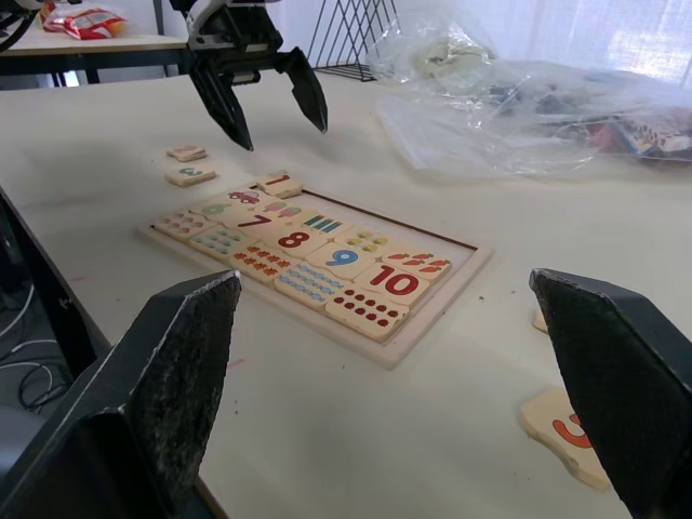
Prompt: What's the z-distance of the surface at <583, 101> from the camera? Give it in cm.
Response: ~48.6 centimeters

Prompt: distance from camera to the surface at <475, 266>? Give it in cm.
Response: ~25.6 centimeters

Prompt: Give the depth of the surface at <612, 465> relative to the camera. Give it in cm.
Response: ~7.4 centimeters

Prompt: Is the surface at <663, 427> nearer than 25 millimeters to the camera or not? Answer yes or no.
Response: no

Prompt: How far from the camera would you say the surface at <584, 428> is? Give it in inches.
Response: ~3.2 inches

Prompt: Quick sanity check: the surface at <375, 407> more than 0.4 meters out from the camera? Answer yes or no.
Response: no

